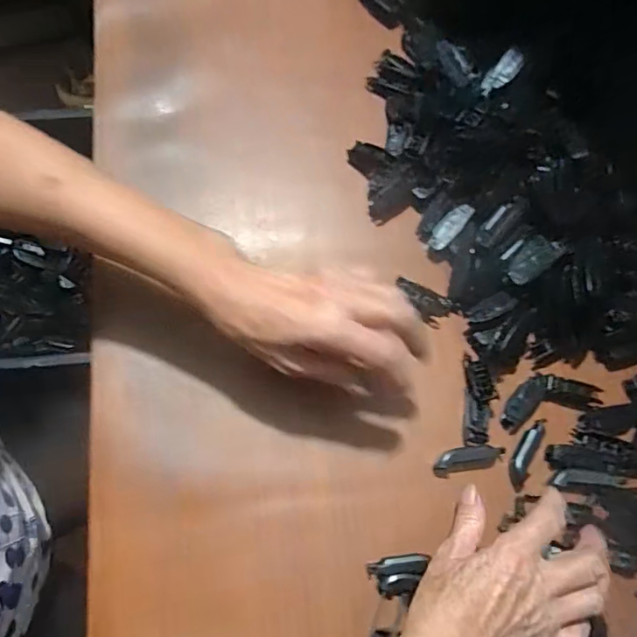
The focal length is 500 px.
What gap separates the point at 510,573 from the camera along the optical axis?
30.3 cm

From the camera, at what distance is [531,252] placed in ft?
1.366

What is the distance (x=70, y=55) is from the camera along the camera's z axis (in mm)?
1029

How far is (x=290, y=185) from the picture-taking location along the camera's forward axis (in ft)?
1.533

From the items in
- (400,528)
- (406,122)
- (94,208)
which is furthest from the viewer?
(406,122)

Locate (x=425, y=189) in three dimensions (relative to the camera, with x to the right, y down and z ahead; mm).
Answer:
(92, -111, 454)

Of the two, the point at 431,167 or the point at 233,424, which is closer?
the point at 233,424

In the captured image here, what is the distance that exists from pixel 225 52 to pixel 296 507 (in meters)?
0.431

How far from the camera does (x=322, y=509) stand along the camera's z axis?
376mm

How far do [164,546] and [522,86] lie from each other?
0.482 metres

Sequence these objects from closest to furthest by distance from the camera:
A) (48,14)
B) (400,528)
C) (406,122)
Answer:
(400,528) < (406,122) < (48,14)

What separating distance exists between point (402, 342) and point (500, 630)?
18.3cm

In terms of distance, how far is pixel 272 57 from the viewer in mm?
510

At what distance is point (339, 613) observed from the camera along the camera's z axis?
357 millimetres

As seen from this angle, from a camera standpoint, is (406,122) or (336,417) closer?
(336,417)

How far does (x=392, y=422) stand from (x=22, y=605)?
1.139ft

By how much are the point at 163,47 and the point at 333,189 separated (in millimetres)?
226

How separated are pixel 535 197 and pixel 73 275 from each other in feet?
2.255

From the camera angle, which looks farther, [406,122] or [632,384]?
[406,122]

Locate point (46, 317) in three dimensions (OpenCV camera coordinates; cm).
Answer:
(-43.6, 0.1, 77.9)

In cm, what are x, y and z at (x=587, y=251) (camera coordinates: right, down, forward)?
(21.4, -5.1, 41.8)

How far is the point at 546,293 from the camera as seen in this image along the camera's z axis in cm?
40.9

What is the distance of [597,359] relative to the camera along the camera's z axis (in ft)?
1.438
